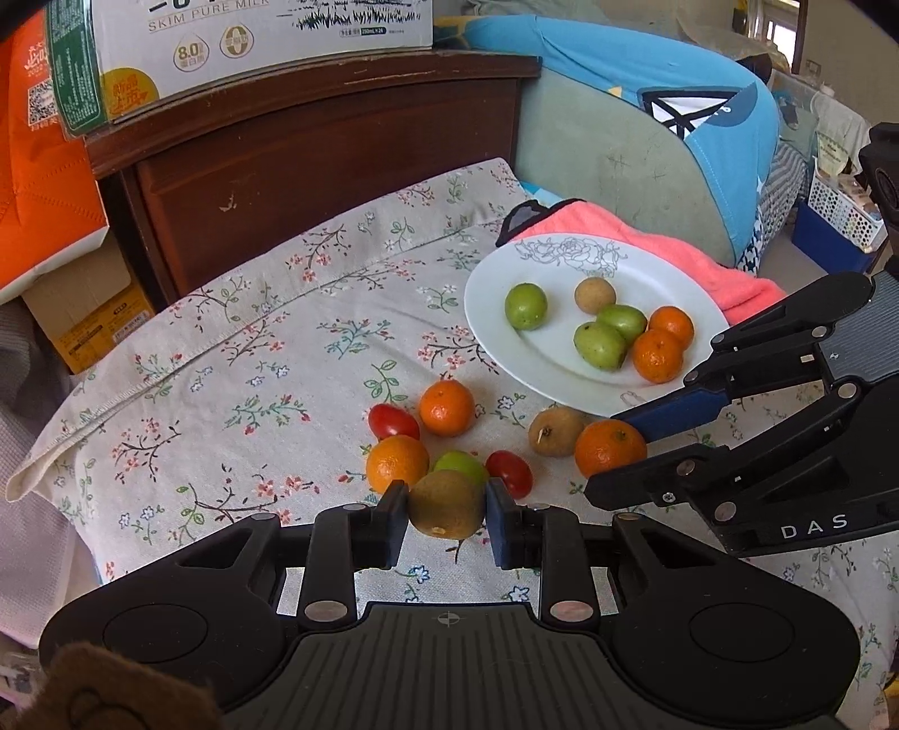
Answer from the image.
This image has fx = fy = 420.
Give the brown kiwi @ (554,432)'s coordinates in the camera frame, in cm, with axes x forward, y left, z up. [20.5, -5.2, -2.2]
